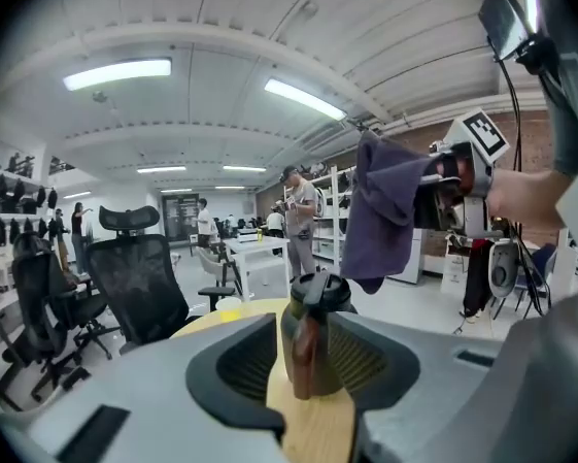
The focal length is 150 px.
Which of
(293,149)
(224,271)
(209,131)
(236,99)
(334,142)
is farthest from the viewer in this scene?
(293,149)

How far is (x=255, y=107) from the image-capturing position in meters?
2.224

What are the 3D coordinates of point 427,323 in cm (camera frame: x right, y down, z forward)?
(142.0, 95.0, 110.9)

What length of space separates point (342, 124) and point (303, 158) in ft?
6.987

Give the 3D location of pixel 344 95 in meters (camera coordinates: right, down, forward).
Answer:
(0.813, -2.108, 1.870)

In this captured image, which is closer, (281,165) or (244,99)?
(244,99)

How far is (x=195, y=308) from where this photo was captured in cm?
184.0

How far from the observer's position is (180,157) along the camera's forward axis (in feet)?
11.778

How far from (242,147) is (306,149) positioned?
1.620 metres

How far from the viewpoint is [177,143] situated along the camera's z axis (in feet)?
9.496

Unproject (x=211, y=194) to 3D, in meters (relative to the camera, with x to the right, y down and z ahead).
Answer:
(-2.788, -1.345, 5.297)

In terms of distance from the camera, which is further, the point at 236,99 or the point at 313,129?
the point at 313,129

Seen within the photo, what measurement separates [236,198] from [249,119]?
3227 mm

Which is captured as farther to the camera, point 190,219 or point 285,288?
point 190,219

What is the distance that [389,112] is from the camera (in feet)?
6.941

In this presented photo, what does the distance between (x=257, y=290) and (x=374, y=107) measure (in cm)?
343.0

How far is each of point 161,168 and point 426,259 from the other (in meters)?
5.931

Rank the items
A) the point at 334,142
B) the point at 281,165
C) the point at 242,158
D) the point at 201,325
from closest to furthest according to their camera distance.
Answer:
the point at 201,325, the point at 334,142, the point at 242,158, the point at 281,165

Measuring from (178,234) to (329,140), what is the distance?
18.799ft

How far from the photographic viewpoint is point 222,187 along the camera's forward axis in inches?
207.20

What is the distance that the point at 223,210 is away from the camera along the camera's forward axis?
5.354 meters

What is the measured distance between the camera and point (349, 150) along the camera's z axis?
313.4 cm

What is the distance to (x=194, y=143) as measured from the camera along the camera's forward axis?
3.080 m
